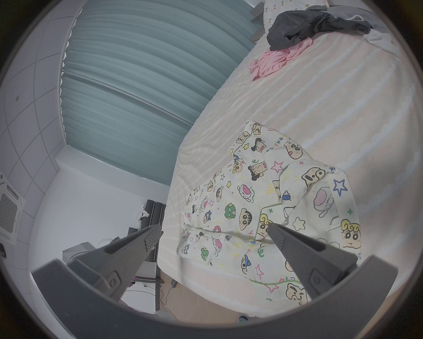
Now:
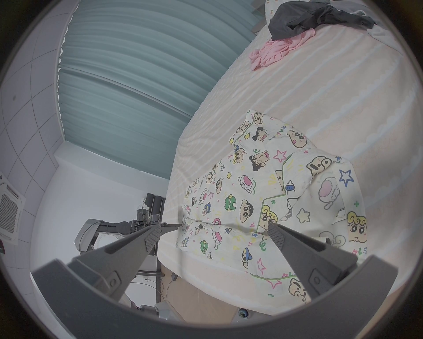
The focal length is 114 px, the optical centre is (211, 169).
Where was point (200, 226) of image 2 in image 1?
[201, 234]
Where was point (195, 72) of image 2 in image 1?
[196, 80]
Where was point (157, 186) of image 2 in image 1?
[158, 192]
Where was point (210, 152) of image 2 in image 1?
[210, 160]
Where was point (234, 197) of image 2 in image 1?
[233, 206]
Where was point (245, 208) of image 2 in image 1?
[244, 217]
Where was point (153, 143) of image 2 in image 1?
[154, 149]
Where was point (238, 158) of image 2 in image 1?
[237, 168]
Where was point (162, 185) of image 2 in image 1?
[162, 191]
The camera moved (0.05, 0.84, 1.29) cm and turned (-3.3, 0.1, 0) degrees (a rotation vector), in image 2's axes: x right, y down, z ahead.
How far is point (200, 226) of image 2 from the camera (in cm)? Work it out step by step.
Match in image 1: (201, 234)
Lens distortion: too large to triangulate
Estimated depth ≈ 35.4 cm
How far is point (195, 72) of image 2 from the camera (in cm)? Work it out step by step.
Match in image 1: (196, 80)
Lens distortion: too large to triangulate
Estimated depth ≈ 104.6 cm
